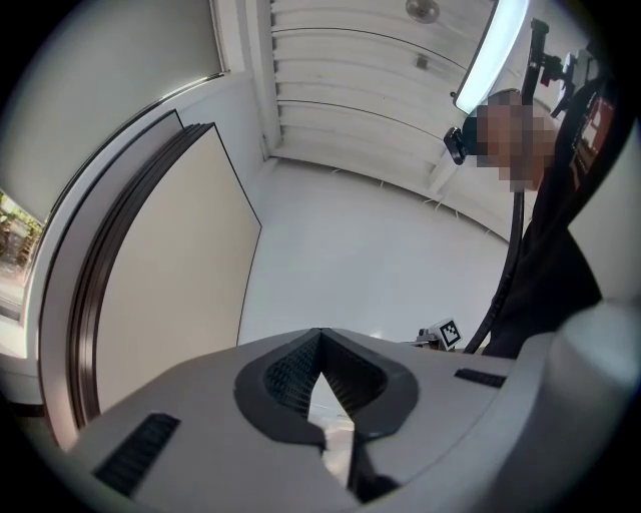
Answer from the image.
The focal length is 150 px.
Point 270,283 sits 44.8 inches from the camera.
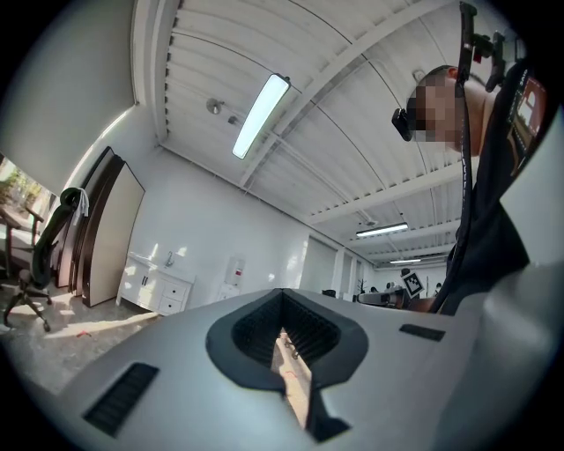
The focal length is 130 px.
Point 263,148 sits 67.0 inches from the camera.
